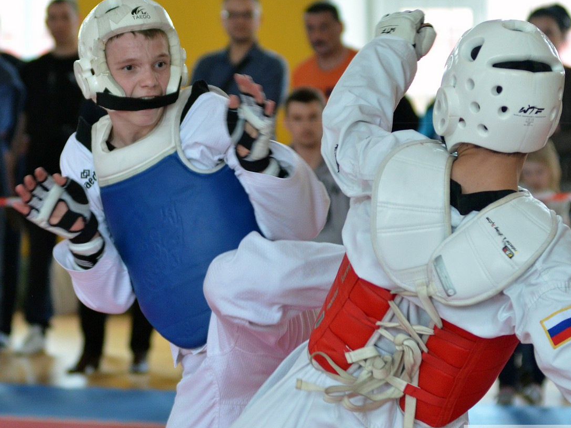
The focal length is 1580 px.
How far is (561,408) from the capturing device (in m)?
7.64

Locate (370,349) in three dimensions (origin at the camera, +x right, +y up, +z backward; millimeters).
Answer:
(201, -321, -3750)

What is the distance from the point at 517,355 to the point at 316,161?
4.29ft

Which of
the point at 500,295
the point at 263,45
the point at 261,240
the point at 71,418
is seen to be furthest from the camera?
the point at 263,45

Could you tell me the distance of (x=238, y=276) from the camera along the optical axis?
14.1 feet

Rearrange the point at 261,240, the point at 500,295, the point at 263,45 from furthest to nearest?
the point at 263,45
the point at 261,240
the point at 500,295

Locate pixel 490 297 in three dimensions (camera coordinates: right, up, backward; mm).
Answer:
(437, -178, -3375)

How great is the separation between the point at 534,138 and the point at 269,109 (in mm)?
1058

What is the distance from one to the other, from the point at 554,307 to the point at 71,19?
705 centimetres

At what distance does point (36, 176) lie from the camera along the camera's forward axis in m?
4.64

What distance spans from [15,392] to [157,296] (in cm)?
471

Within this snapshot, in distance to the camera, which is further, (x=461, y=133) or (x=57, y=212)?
(x=57, y=212)

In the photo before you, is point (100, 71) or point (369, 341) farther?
point (100, 71)

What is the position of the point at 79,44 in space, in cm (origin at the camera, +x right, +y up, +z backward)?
(-63, 52, -487)

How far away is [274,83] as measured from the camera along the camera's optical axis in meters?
8.16

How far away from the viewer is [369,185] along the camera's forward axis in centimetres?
376

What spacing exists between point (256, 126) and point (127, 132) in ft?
2.22

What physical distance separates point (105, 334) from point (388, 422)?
6091 millimetres

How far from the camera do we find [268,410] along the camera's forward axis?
3.91 m

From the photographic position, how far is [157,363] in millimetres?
10296

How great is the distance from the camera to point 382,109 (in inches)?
155

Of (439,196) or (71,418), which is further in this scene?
(71,418)

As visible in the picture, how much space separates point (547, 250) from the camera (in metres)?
3.26
